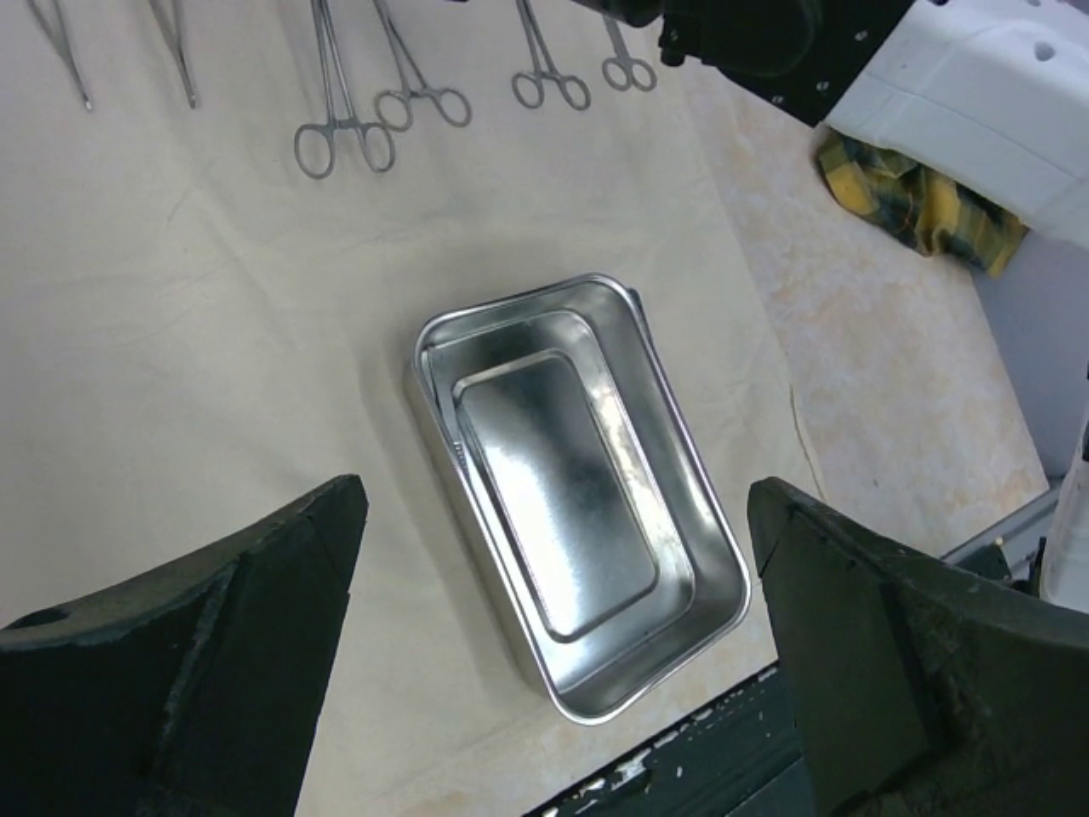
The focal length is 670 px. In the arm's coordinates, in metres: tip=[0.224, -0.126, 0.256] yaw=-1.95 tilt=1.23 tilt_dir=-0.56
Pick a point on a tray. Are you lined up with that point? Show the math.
Tray: at (603, 545)
Going straight down, the gripper lands at: (358, 571)
Offset right in the picture ≈ 0.154 m
Offset up in the picture ≈ 0.022 m
Picture right, in the arm's axes = (cos(yaw), sin(yaw)) = (cos(-1.95), sin(-1.95)) = (-0.370, -0.929)
Picture up, in the arm's axes = (-sin(yaw), cos(yaw)) = (0.929, -0.370)
Move = offset right × picture right + offset up × picture up = 0.154 × (-0.370, -0.929) + 0.022 × (0.929, -0.370) = (-0.037, -0.151) m
New position = tip + move = (0.224, -0.126) + (-0.037, -0.151) = (0.187, -0.277) m
Distance to move = √((-0.037)² + (-0.151)²) = 0.155 m
Lined up (within 0.02 m)? 0.155 ≥ 0.02, so no
